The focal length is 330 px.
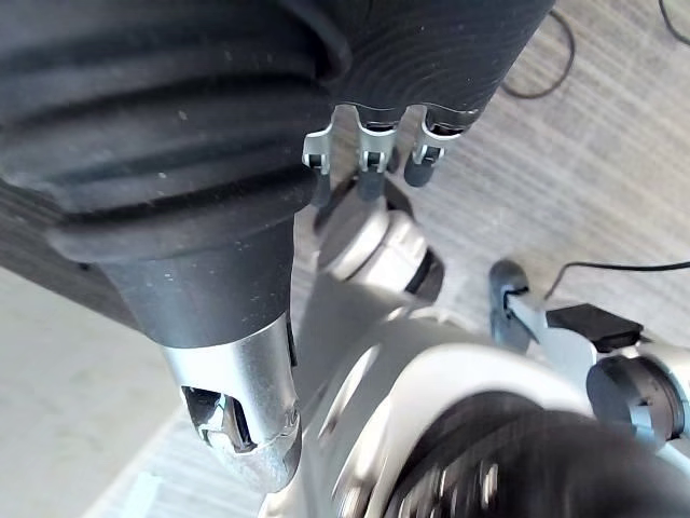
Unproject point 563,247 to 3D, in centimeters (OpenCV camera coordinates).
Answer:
(40.1, -4.4, 58.2)

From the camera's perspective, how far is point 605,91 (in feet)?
1.70

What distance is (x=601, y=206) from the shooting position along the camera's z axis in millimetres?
563

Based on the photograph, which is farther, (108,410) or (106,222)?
(108,410)

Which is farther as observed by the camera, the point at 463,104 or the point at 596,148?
the point at 596,148

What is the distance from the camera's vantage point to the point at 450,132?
138 mm

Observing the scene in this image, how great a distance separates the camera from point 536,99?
0.52m

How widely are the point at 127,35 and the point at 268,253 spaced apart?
0.04 metres

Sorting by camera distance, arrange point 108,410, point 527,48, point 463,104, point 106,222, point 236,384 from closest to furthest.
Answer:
point 106,222
point 236,384
point 463,104
point 108,410
point 527,48

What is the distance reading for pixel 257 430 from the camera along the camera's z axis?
8.1cm

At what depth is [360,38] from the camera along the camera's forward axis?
0.222 feet

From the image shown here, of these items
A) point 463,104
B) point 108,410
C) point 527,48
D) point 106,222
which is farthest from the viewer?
point 527,48

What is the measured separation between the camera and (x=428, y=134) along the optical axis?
0.479 feet

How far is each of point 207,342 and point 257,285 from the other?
1.5cm

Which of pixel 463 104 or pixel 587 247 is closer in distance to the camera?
pixel 463 104

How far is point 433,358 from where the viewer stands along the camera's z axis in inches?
5.33

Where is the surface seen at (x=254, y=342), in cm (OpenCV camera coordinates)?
(-1.8, 1.5, 6.9)

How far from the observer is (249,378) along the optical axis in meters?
0.07

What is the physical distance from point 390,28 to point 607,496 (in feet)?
0.40

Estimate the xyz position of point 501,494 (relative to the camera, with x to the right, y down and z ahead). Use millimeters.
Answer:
(45, 62, 90)

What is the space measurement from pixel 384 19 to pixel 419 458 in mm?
126

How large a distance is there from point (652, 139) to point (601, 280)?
0.25 meters

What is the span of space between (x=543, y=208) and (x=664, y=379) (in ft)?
1.11
